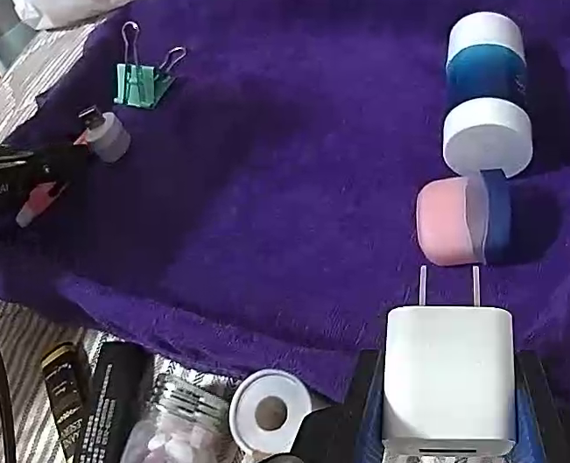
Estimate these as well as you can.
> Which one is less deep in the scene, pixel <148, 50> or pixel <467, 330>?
pixel <467, 330>
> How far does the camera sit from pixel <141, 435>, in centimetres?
18.0
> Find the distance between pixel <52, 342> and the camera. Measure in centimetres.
26.5
